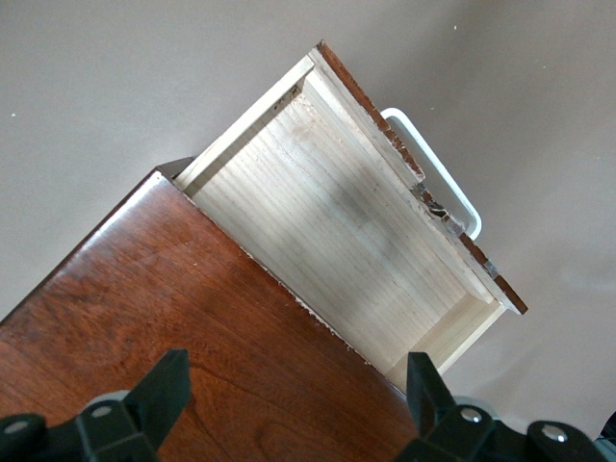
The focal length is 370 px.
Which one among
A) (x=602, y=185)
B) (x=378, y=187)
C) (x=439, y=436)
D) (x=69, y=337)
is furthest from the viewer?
(x=602, y=185)

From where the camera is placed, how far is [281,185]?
0.371 m

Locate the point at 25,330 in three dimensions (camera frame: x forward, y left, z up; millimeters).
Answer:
(263, 203, -68)

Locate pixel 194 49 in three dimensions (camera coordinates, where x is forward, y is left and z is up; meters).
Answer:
(0.429, 0.134, 0.215)

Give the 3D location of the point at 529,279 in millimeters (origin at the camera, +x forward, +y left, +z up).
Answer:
(595, -351, -71)

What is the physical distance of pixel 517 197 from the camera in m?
0.556

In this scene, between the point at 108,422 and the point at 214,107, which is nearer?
the point at 108,422

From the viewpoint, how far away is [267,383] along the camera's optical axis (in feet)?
1.019

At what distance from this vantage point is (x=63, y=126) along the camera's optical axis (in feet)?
1.381

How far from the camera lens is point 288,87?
0.299 metres

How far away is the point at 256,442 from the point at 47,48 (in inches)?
18.01

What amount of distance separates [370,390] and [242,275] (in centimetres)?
15.8

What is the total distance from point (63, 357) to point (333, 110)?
29.4 centimetres

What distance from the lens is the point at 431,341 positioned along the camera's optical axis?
0.421m

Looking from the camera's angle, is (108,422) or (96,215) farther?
(96,215)

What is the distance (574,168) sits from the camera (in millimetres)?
563

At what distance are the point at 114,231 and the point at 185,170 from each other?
0.228ft

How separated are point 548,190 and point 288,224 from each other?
1.406 feet

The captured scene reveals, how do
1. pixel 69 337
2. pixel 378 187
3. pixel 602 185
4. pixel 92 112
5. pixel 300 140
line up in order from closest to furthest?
pixel 69 337, pixel 300 140, pixel 378 187, pixel 92 112, pixel 602 185

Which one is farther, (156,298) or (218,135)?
(218,135)

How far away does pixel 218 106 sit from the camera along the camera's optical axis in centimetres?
44.8

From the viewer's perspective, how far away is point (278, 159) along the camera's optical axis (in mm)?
365

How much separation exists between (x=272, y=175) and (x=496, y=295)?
0.863ft
